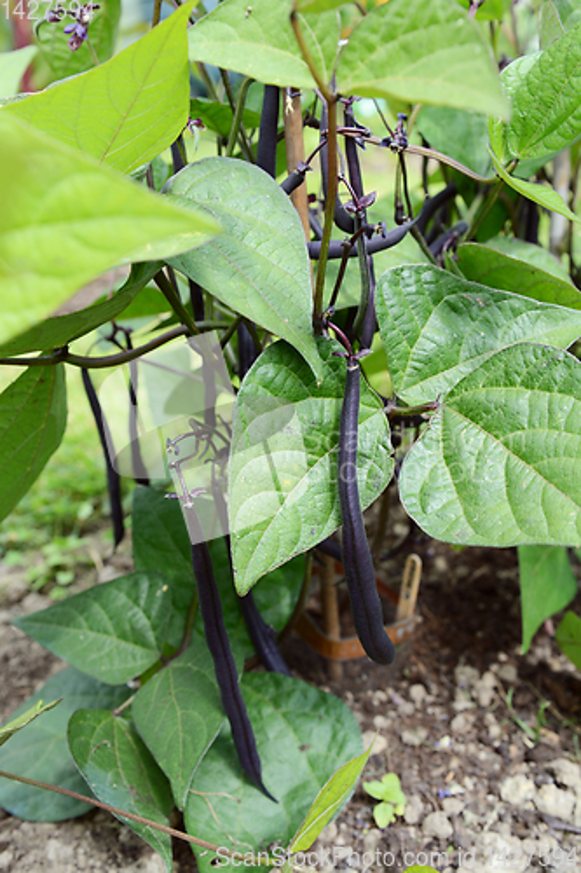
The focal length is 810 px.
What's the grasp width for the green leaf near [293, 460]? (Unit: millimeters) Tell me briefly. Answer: 70 millimetres wide.
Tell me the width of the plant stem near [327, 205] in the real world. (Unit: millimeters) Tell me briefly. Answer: Close to 3 millimetres.
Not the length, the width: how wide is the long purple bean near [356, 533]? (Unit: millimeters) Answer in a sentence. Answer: It measures about 9 millimetres.
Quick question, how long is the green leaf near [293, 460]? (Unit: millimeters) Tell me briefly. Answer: Probably 117 millimetres.
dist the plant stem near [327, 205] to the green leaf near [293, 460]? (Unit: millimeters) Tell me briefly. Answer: About 110 millimetres, straight-line.
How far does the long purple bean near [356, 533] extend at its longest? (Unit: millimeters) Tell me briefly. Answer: close to 135 millimetres
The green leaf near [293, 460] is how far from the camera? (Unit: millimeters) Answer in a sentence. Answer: It's 362 millimetres away.
